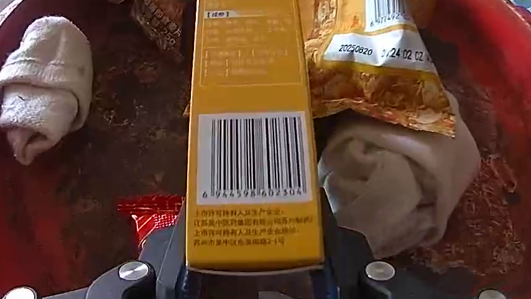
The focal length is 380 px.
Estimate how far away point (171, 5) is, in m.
0.18
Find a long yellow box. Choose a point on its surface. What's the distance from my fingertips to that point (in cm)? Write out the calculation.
Where the fingertips would meet: pixel (259, 207), depth ~ 12.9 cm
Long yellow box: pixel (252, 205), depth ~ 8.0 cm
Ahead = object depth - fingertip depth = 8.0 - 12.9 = -4.9 cm
Right of the fingertips ~ -0.2 cm
Down from the fingertips ~ -1.4 cm
Distance = sqrt(ahead**2 + right**2 + down**2) = sqrt((-4.9)**2 + (-0.2)**2 + (-1.4)**2) = 5.1 cm
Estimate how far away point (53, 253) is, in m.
0.13
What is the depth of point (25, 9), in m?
0.18
